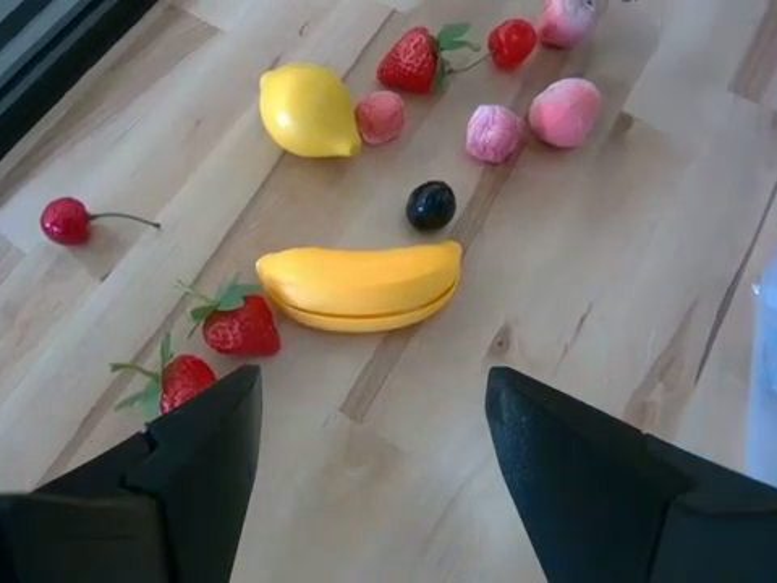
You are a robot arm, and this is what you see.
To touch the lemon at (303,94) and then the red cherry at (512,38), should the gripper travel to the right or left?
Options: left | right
right

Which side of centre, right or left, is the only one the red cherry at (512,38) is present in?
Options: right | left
right

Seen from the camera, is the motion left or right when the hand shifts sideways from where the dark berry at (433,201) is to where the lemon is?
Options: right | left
left

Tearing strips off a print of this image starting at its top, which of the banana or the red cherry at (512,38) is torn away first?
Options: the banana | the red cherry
the red cherry

